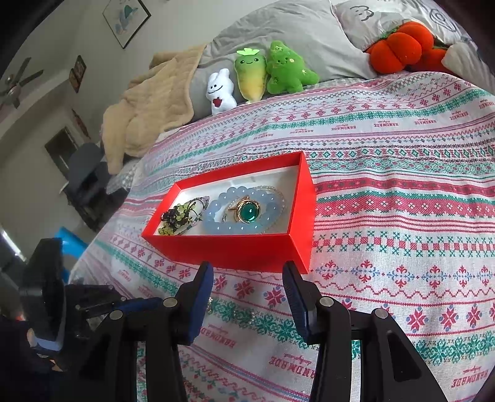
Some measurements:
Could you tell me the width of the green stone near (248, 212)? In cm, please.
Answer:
1.7cm
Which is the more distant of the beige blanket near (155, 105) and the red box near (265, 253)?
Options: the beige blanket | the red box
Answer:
the beige blanket
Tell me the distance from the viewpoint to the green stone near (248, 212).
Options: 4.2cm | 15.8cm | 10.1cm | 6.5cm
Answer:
15.8cm
